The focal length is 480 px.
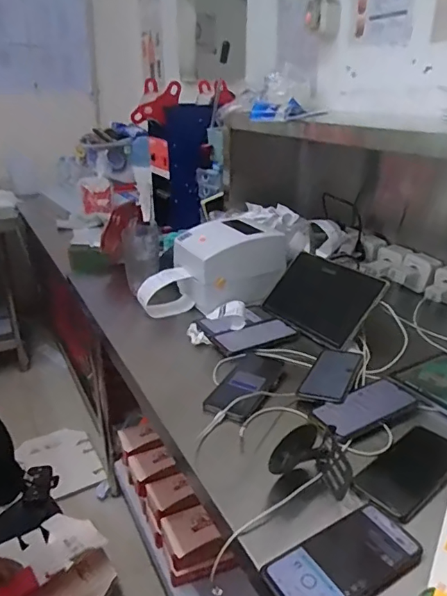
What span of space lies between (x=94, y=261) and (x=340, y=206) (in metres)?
0.794

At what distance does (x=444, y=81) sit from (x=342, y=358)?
2.601 ft

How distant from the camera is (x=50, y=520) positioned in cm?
141.3

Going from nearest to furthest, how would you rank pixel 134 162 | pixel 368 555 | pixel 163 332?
1. pixel 368 555
2. pixel 163 332
3. pixel 134 162

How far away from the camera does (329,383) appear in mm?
821

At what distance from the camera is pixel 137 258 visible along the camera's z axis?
4.478ft

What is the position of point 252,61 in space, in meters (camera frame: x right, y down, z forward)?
(0.117, -0.957, 1.933)

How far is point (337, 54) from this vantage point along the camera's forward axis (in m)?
1.488

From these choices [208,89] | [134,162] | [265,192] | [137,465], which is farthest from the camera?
[134,162]

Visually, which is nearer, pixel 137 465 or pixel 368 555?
pixel 368 555

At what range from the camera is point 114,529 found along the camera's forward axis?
1846mm

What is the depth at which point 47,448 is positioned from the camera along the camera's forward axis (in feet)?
6.598

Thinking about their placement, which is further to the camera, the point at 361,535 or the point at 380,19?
the point at 380,19

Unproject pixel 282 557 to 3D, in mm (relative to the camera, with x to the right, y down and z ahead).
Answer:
(63, 280, 514)

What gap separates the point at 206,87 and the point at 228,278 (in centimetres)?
116.6

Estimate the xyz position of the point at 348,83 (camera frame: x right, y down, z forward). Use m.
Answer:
(0.387, -0.662, 1.475)

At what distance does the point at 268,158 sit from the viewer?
1.619 metres

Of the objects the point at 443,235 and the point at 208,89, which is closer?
the point at 443,235

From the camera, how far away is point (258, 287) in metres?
1.136

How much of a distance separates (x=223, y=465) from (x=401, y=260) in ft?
2.682

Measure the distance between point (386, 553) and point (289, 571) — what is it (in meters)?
0.110

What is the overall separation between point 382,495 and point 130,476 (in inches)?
44.33

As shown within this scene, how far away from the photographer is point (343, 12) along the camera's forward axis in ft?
4.646
